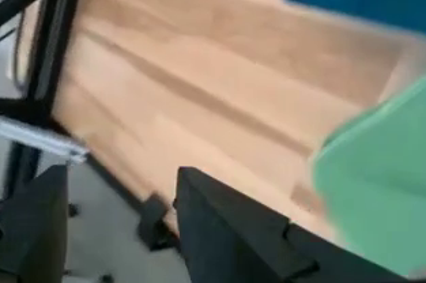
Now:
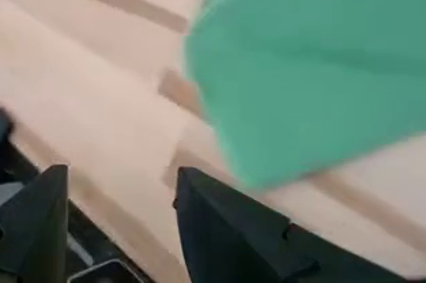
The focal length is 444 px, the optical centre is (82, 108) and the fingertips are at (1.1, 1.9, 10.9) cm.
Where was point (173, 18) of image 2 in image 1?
[300, 146]
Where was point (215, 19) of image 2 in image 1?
[335, 154]
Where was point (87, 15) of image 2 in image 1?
[229, 134]
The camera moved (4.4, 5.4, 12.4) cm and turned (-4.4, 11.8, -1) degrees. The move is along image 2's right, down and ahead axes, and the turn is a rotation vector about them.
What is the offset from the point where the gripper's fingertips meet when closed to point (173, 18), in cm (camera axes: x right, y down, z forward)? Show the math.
Same point in image 1: (300, 146)
Lens distortion: small
Without the rotation = (300, 146) rotated by (4.4, -11.8, 1) degrees = (195, 113)
Parallax in y = 113 - 18 = 95 px
Pixels from centre = 113 - 108 = 5 px
Depth = (focal length · move down - pixels from centre · move ahead) / parallax = (444 · 5.4 - 5 · 12.4) / 95 = (2397.6 - 62) / 95 = 2335.6 / 95 = 24.6 cm
Right of the camera = (x - centre x) · depth / focal length = (173 - 82) · 24.6 / 444 = 5.0 cm
Down from the camera = (y - centre y) · depth / focal length = (18 - 108) · 24.6 / 444 = -5.0 cm
Offset = (right, down, depth) - fingertips = (5.0, -5.0, 24.6) - (1.1, 1.9, 10.9) = (3.9, -6.9, 13.7) cm
Between the fingers? no
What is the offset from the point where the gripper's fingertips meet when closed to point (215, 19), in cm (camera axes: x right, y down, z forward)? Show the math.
Same point in image 1: (335, 154)
Lens distortion: small
Without the rotation = (335, 154) rotated by (4.4, -11.8, 1) degrees = (224, 120)
Parallax in y = 120 - 19 = 101 px
Pixels from centre = 120 - 108 = 12 px
Depth = (focal length · move down - pixels from centre · move ahead) / parallax = (444 · 5.4 - 12 · 12.4) / 101 = (2397.6 - 148.8) / 101 = 2248.8 / 101 = 22.3 cm
Right of the camera = (x - centre x) · depth / focal length = (215 - 82) · 22.3 / 444 = 6.7 cm
Down from the camera = (y - centre y) · depth / focal length = (19 - 108) · 22.3 / 444 = -4.5 cm
Offset = (right, down, depth) - fingertips = (6.7, -4.5, 22.3) - (1.1, 1.9, 10.9) = (5.6, -6.4, 11.4) cm
Between the fingers? no
